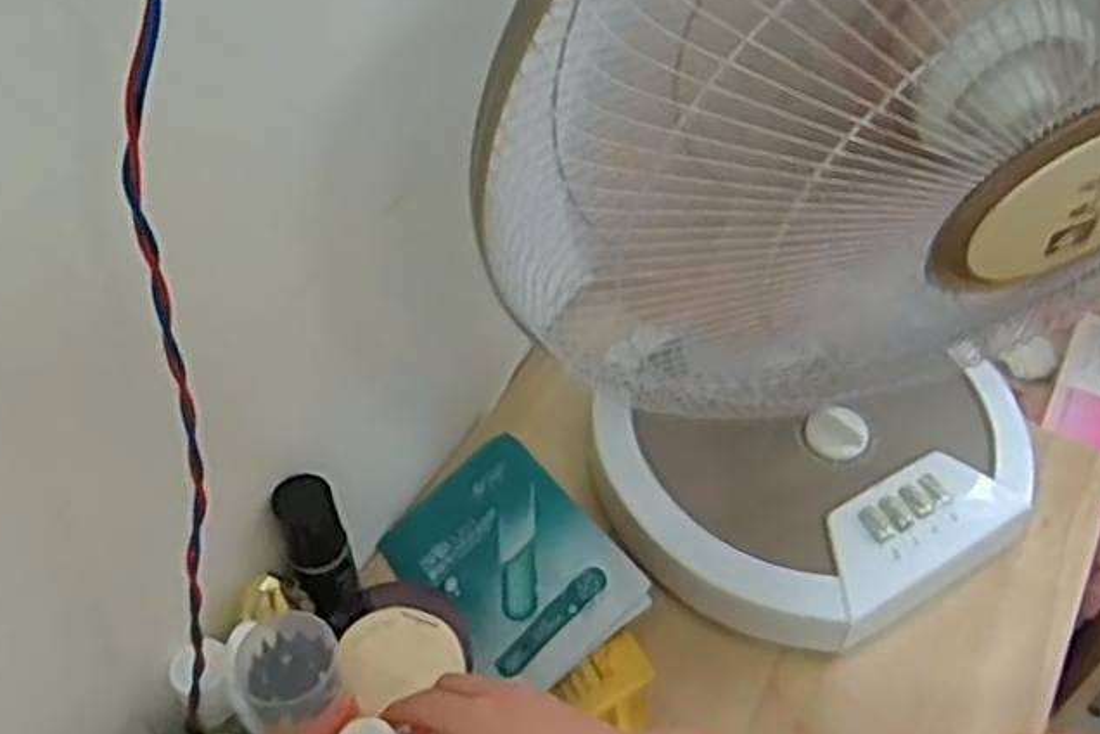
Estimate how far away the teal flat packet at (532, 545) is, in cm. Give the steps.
Edge pixels: (437, 485), (590, 654)
True size ≈ 15.8 cm
Apparent size = sqrt((590 - 437)^2 + (654 - 485)^2) = 228 px
Focal length ≈ 1060 px
Distance = focal length * true size / apparent size = 1060 * 15.8 / 228 = 73.5 cm
